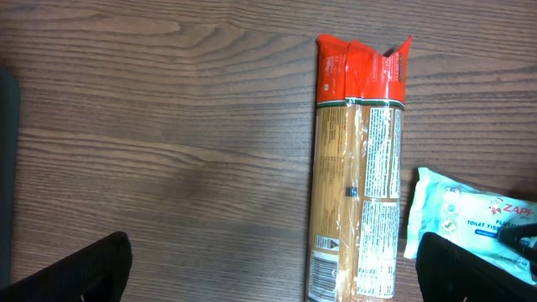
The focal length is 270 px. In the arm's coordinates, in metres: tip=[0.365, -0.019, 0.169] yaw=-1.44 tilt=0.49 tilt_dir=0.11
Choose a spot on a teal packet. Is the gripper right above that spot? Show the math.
Teal packet: pixel (459, 212)
Going straight down, the gripper lands at: (267, 190)
Error right in the picture ≈ 0.179 m
Error up in the picture ≈ -0.018 m
Picture right, in the arm's axes = (cos(yaw), sin(yaw)) = (cos(-1.44), sin(-1.44)) = (0.130, -0.991)
Picture up, in the arm's axes = (-sin(yaw), cos(yaw)) = (0.991, 0.130)
Move = error right × picture right + error up × picture up = 0.179 × (0.130, -0.991) + (-0.018) × (0.991, 0.130) = (0.005, -0.180) m
Goal = tip + move = (0.365, -0.019) + (0.005, -0.180) = (0.370, -0.199) m
Distance to move = √(0.005² + (-0.180)²) = 0.180 m
Lined up (within 0.02 m)? 0.180 ≥ 0.02, so no
